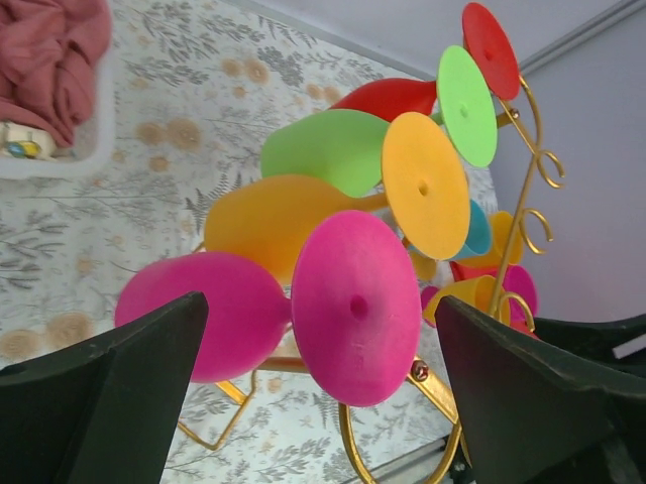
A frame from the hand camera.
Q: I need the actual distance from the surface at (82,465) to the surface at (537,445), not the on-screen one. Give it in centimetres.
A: Estimated: 8.9cm.
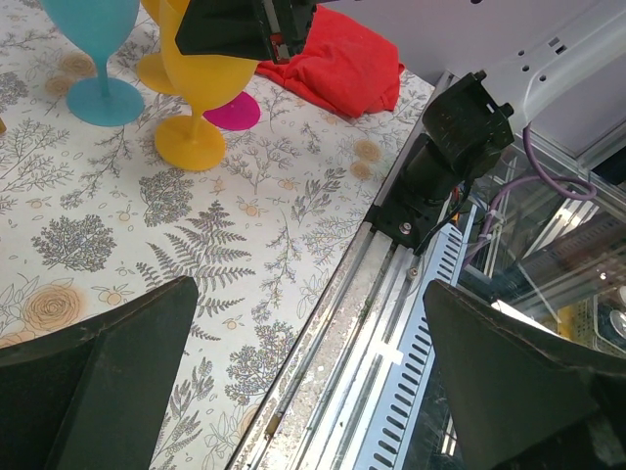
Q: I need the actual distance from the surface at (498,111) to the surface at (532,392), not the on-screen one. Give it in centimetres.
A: Estimated: 35.0cm.
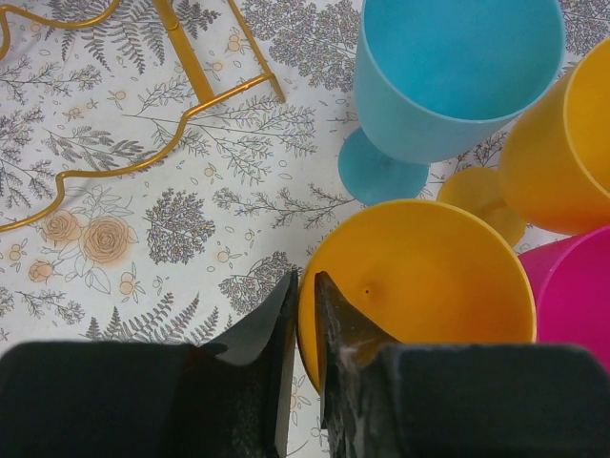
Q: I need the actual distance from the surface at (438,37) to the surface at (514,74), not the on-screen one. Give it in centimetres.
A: Estimated: 4.9cm.
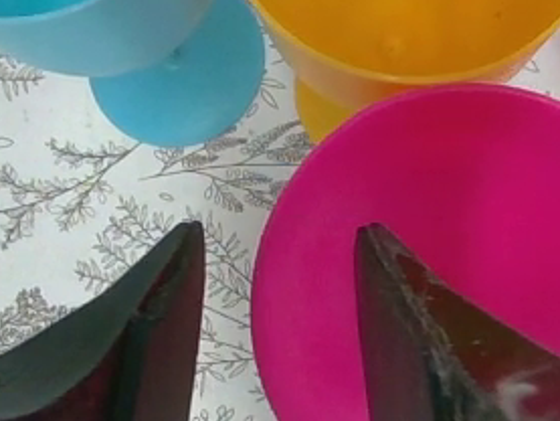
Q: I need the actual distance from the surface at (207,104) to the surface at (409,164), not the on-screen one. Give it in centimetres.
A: Estimated: 17.1cm.
